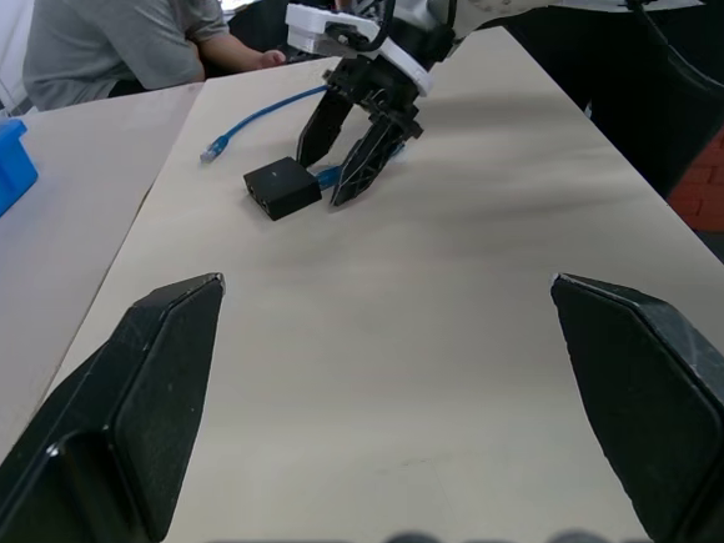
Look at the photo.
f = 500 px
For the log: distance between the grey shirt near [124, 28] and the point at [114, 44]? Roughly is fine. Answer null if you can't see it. 5 cm
